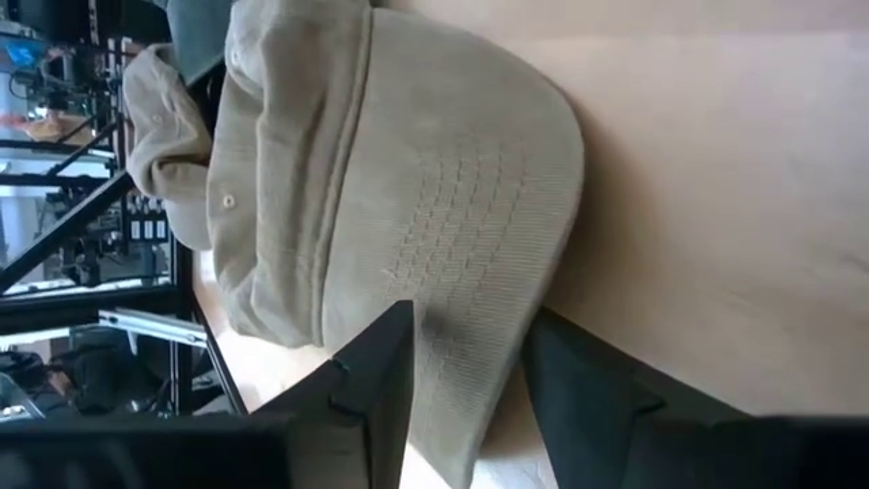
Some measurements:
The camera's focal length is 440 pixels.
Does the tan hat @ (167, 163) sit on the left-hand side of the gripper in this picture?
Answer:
Yes
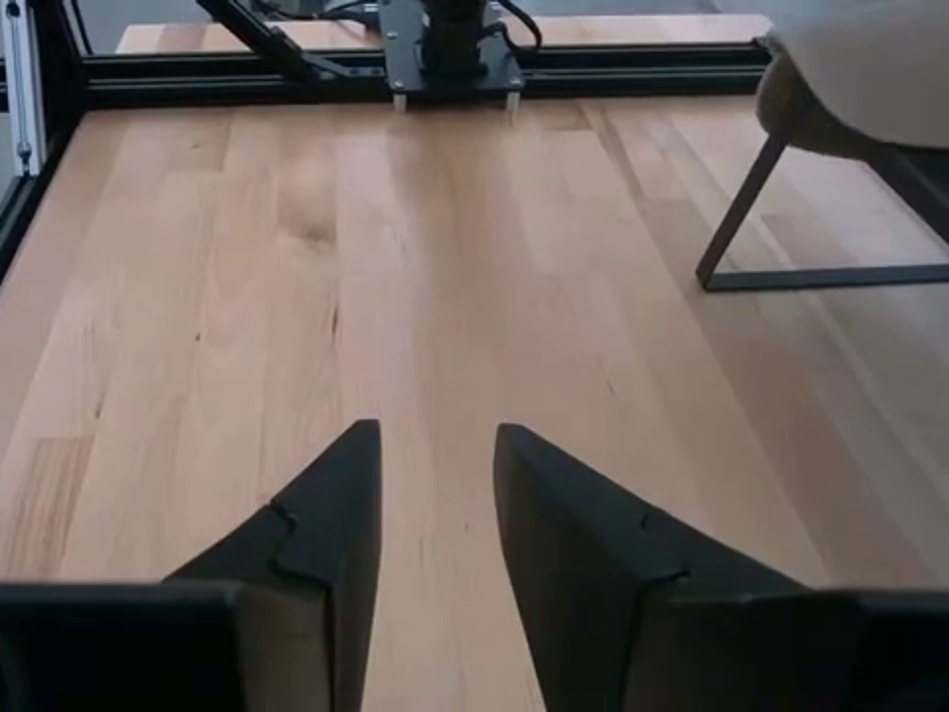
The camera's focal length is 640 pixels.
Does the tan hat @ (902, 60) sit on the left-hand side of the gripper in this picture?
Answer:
No
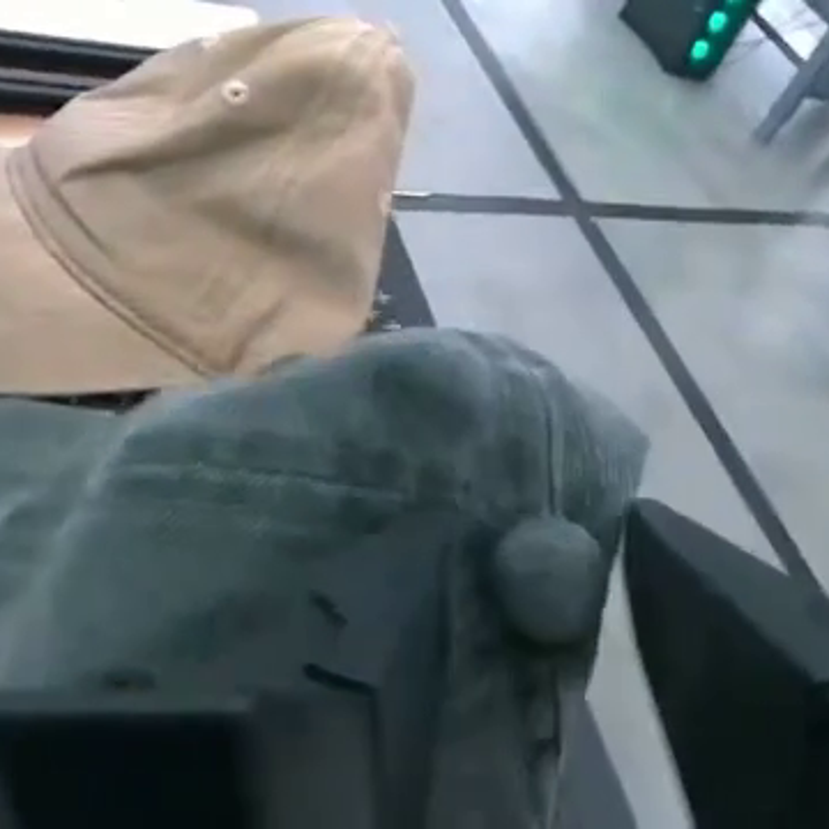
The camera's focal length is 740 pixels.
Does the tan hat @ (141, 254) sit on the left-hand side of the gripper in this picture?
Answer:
Yes
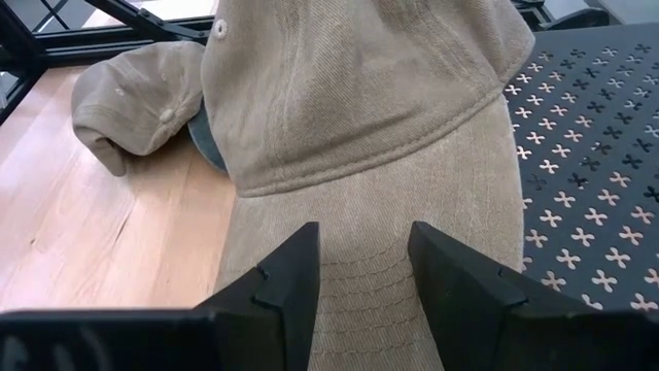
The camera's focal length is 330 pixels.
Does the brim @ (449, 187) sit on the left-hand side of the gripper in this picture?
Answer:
No
